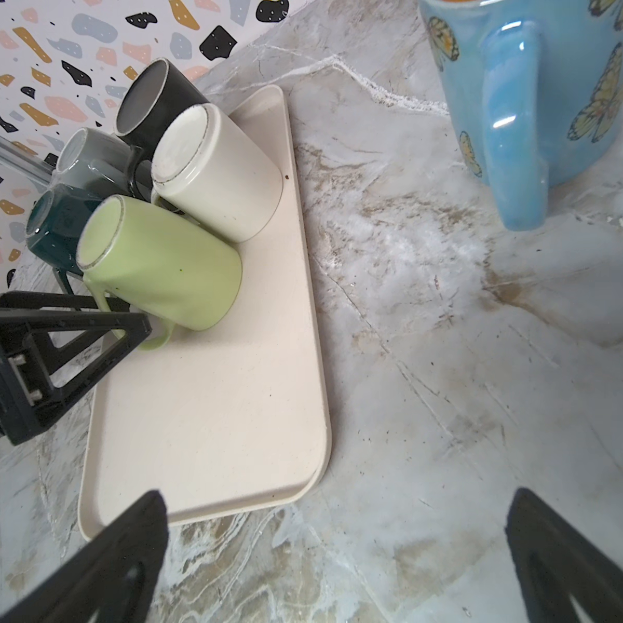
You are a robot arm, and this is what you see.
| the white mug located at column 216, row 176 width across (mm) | 76 |
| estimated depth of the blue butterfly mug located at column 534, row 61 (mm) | 123 |
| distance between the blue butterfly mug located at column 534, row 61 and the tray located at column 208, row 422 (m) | 0.29 |
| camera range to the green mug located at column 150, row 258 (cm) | 27 |
